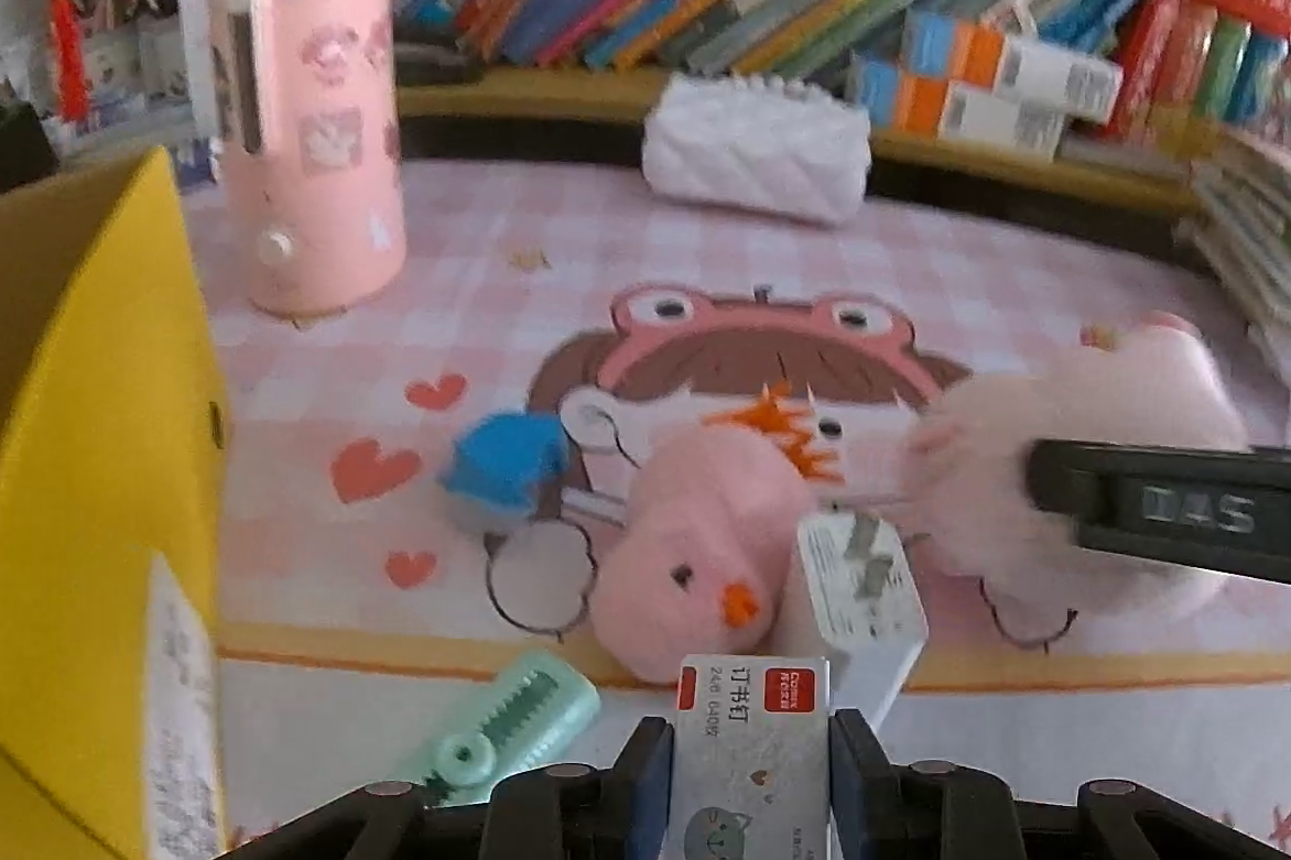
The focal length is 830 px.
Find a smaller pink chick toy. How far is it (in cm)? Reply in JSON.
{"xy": [696, 567], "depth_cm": 20.4}
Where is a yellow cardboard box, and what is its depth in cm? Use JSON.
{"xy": [102, 339], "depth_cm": 14.5}
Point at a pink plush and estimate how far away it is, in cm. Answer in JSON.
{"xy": [1154, 389], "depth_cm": 19.1}
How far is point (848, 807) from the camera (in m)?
0.108
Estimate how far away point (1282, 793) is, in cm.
22.4
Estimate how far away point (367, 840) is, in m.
0.078
